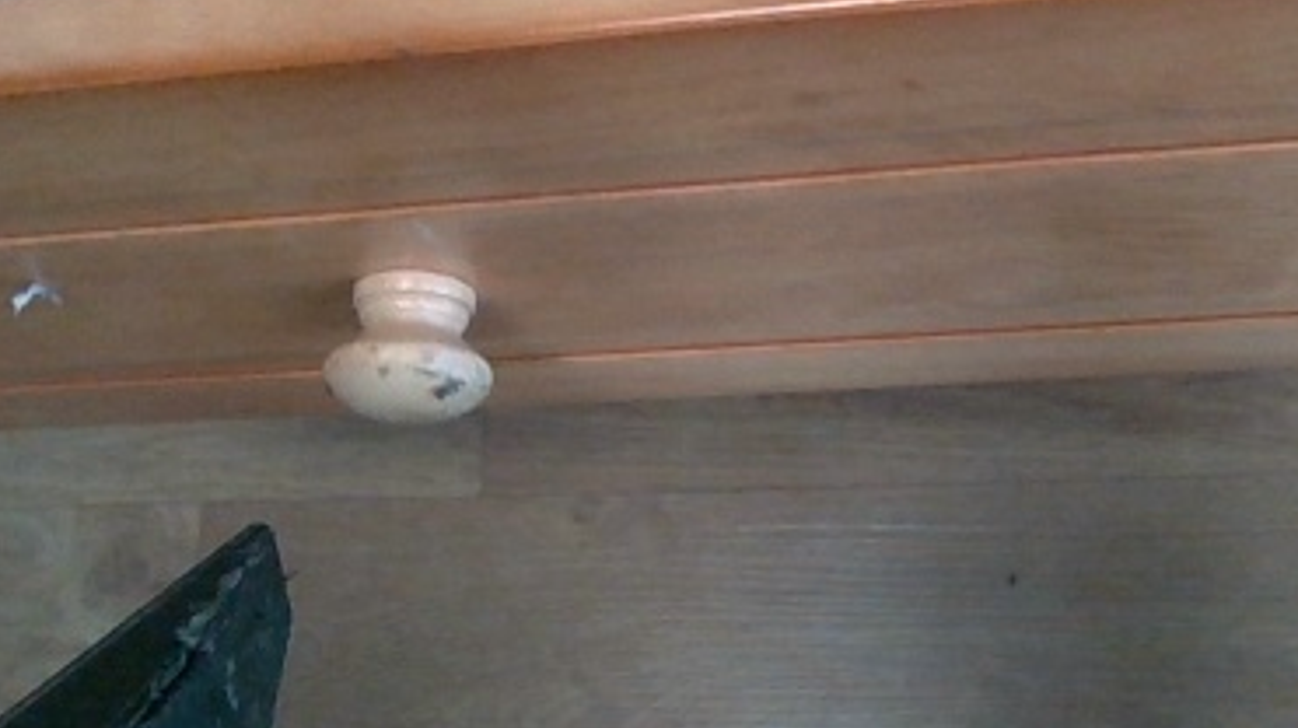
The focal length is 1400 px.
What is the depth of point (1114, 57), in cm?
15.2
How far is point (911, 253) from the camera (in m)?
0.20
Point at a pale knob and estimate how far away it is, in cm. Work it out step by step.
Pixel: (407, 372)
Endpoints: (409, 271), (409, 421)
Span in the image = 421 - 271 = 150 px
True span ≈ 2.2 cm
Distance = focal length · true span / span in the image = 1400 · 2.2 / 150 = 20.5 cm
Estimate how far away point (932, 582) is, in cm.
50.6
